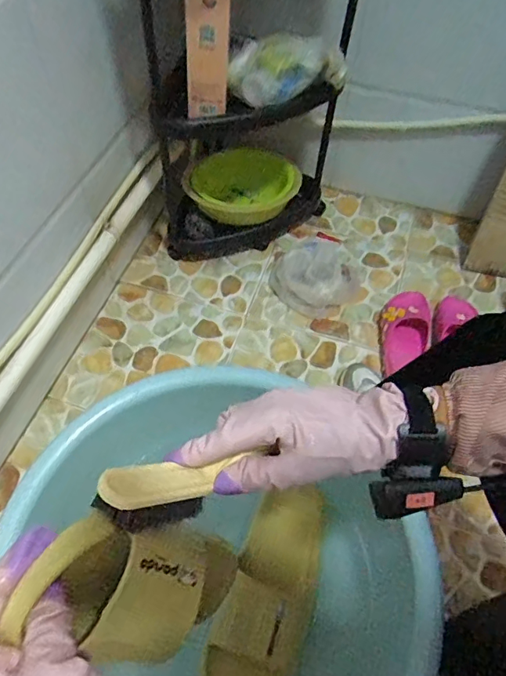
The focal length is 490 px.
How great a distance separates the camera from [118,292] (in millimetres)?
1038

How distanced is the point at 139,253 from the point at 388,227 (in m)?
0.58

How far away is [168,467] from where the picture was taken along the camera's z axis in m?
0.37

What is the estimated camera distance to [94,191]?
868 millimetres

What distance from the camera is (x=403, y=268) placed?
1.09m

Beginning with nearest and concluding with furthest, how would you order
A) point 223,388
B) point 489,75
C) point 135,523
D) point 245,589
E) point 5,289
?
point 135,523
point 245,589
point 223,388
point 5,289
point 489,75

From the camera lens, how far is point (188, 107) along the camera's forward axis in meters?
0.83

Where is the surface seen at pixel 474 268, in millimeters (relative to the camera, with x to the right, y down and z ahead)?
(478, -150, 1048)

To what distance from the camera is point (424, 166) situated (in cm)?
105.4

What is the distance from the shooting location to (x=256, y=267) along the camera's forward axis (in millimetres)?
1102

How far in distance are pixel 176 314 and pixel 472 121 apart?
689 millimetres

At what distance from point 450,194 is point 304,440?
92.8 centimetres

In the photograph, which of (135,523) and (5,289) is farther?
(5,289)

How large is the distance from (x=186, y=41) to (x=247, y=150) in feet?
1.06

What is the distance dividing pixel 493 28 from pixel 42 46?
81.8 cm

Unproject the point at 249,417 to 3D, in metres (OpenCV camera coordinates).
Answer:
(-0.003, 0.061, 0.372)

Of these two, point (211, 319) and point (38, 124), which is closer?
point (38, 124)

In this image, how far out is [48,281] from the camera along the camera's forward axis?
88.2cm

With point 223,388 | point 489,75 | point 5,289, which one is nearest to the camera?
point 223,388

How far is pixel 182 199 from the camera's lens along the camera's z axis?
1.01 meters

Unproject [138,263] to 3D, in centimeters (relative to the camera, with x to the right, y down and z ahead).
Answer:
(-24.7, -15.9, 104.4)

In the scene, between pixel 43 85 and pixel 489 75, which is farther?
pixel 489 75

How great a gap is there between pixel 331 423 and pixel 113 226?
688 mm
